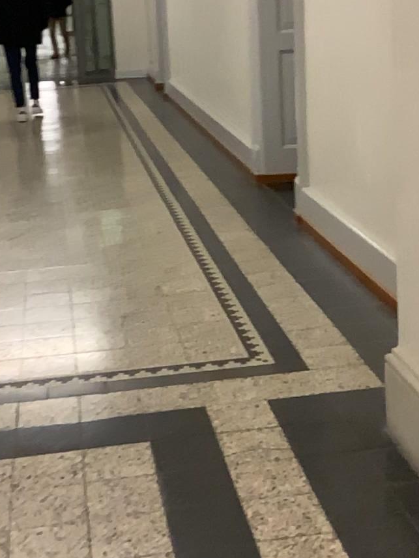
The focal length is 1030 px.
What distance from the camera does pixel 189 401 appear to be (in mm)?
3434

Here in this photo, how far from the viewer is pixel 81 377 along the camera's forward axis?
367 centimetres

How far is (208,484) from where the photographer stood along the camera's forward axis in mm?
2901

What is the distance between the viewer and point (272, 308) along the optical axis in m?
4.24

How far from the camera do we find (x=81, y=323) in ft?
13.8

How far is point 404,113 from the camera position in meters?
2.78

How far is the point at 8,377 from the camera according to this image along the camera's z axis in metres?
3.70
